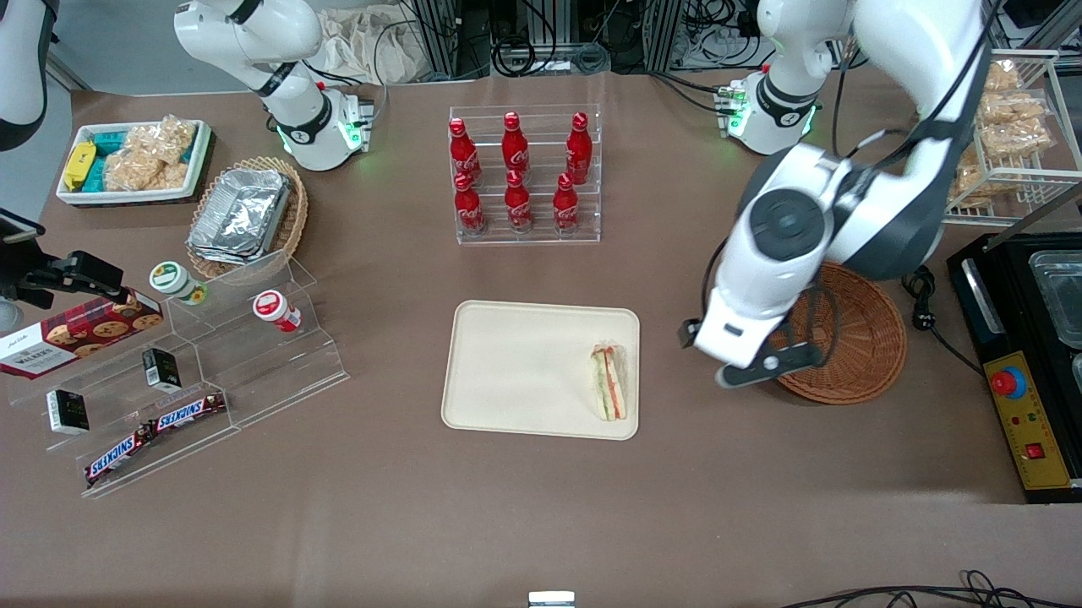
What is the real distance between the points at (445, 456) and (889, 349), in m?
0.86
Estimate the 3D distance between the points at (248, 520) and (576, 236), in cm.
83.8
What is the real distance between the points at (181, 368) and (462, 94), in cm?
87.4
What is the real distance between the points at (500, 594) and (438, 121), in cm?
103.5
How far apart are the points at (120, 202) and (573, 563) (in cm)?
127.2
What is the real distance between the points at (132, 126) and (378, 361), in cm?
84.8
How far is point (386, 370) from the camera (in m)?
1.10
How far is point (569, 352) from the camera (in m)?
1.10
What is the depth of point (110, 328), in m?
0.95
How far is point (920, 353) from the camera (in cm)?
106.4
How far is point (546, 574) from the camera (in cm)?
95.1
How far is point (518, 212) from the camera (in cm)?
113.2
